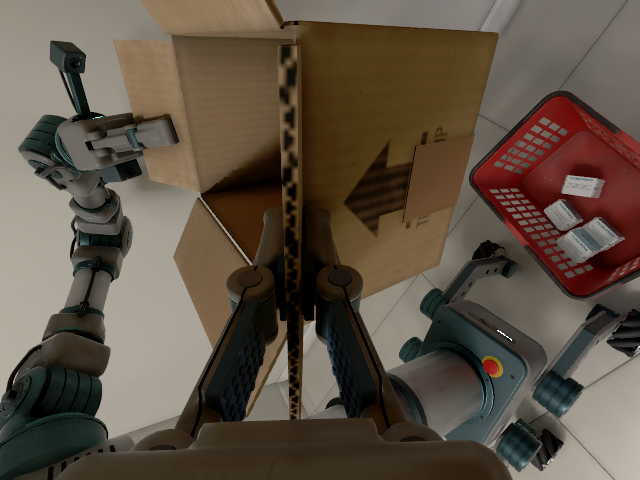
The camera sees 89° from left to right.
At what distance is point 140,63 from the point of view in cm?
30.8

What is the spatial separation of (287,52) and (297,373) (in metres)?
0.089

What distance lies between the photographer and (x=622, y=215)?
843mm

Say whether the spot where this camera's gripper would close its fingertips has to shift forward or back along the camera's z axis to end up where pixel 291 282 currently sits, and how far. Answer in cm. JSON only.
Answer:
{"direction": "back", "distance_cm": 5.1}

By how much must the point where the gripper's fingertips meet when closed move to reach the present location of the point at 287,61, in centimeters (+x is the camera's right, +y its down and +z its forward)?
(0.3, -3.5, -7.8)

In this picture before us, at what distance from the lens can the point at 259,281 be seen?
99 millimetres

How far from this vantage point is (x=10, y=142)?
0.645 metres

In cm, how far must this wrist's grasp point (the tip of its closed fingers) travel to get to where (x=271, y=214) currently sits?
1.8

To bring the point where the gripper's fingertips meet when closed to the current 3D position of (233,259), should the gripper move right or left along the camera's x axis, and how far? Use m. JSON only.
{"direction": "left", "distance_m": 0.062}

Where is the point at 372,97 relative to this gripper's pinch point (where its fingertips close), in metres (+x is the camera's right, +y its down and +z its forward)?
(0.034, -0.069, 0.014)

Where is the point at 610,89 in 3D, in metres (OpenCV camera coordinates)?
(0.771, -0.399, 0.856)

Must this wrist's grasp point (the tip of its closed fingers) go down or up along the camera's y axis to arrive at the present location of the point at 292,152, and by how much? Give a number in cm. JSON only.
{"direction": "up", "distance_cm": 2.1}

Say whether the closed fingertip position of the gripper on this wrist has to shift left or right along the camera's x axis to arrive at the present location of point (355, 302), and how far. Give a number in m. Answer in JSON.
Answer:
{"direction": "right", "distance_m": 0.020}

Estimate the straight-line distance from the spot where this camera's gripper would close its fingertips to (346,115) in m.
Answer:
0.064

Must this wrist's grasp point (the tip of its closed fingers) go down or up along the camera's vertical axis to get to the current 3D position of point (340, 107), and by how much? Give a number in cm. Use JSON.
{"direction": "up", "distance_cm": 6.2}

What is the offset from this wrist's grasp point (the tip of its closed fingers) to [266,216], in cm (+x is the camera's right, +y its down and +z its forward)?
(-1.3, -1.3, -0.3)

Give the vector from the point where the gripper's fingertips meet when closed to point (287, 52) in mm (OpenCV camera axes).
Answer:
(4, -37, -79)

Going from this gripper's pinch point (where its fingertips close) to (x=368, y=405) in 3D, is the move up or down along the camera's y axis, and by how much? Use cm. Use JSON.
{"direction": "down", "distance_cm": 3.6}
